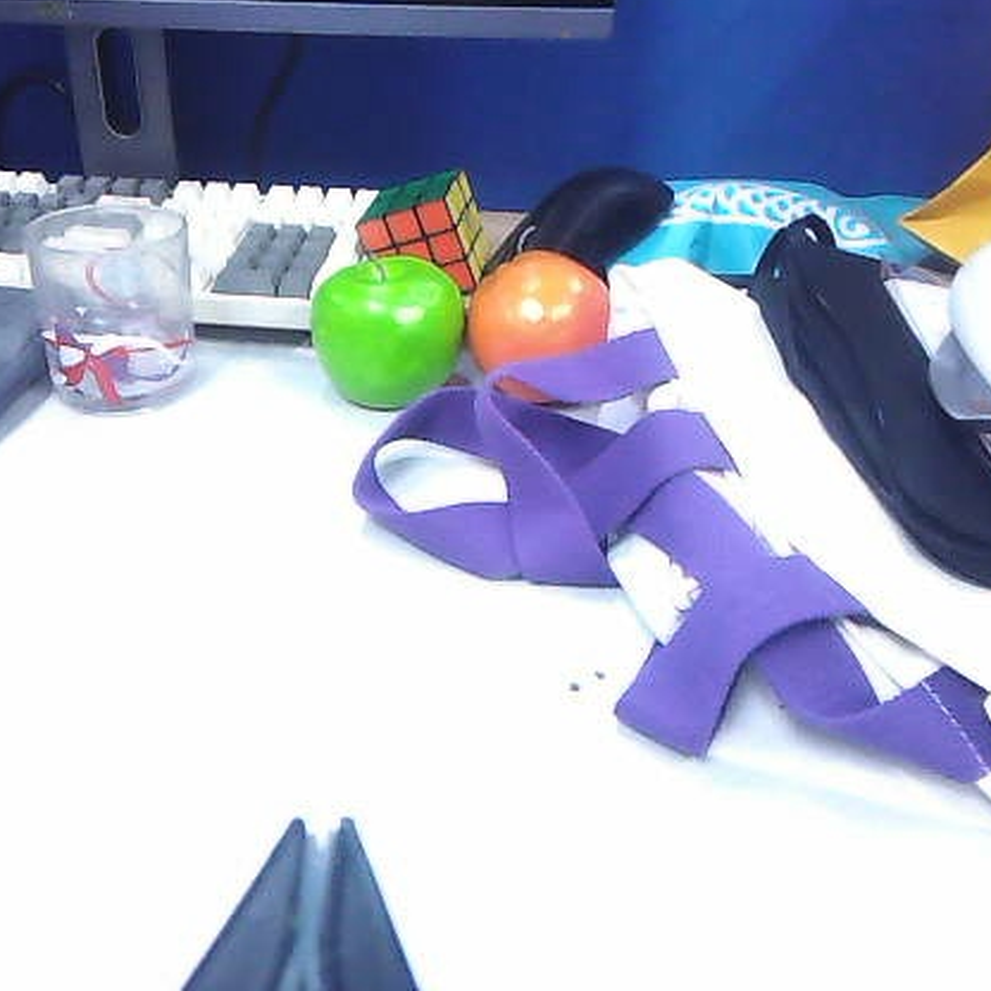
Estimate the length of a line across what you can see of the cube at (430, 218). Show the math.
Physical size: about 6.9 cm
Edges: (378, 198), (487, 240)
Size in the image = sqrt((487 - 378)^2 + (240 - 198)^2) = 117 px
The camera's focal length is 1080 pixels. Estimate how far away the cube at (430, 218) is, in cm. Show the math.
Distance = focal length * physical size / size in the image = 1080 * 6.9 / 117 = 63.7 cm
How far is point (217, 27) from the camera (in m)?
0.59
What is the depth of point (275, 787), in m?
0.34
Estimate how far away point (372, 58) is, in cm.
71.4
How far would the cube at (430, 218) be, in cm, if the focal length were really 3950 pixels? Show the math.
Distance = focal length * physical size / size in the image = 3950 * 6.9 / 117 = 232.9 cm
